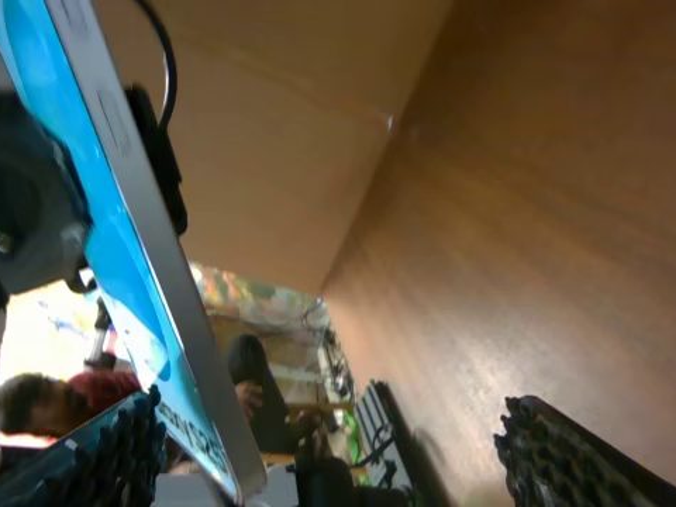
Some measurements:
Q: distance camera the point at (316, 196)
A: It's about 89.5 centimeters away.
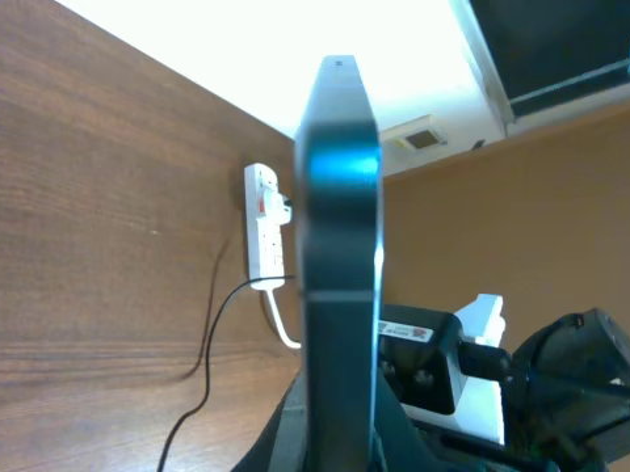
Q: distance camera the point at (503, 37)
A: It's about 68.2 centimeters away.
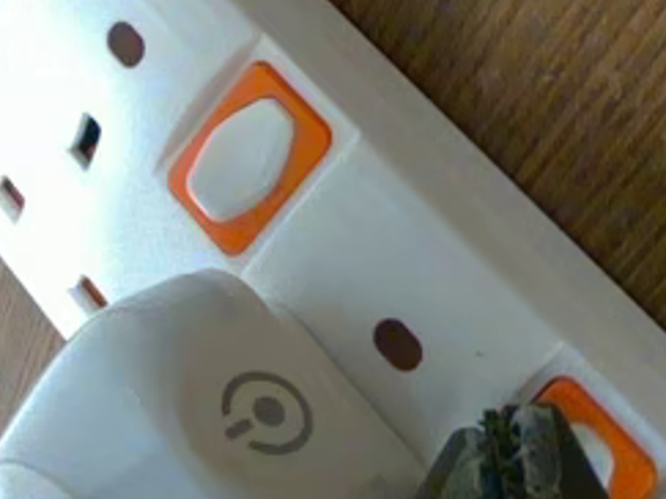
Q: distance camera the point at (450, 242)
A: It's about 10.2 centimeters away.
